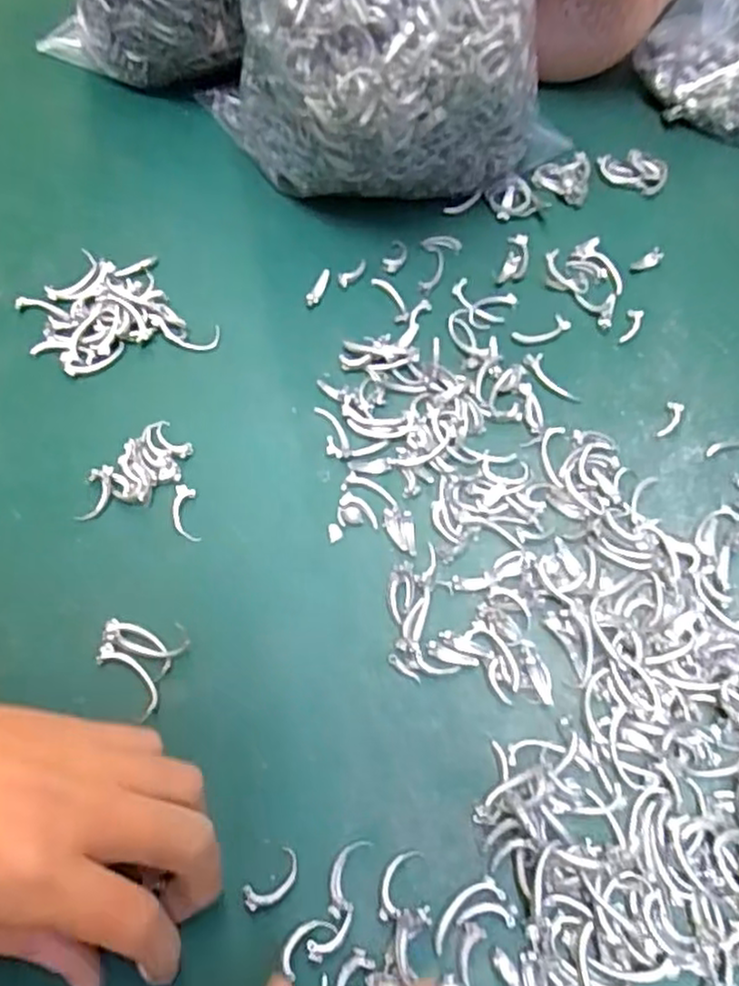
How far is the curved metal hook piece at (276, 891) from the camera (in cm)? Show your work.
Edge pixels: (244, 908), (297, 857)
Actual size ≈ 2.5 cm
Size in pixels = √((297 − 244)² + (908 − 857)²) = 74 px
Focal length ≈ 720 px
Depth = focal length × actual size ÷ size in pixels = 720 × 2.5 ÷ 74 = 24.3 cm
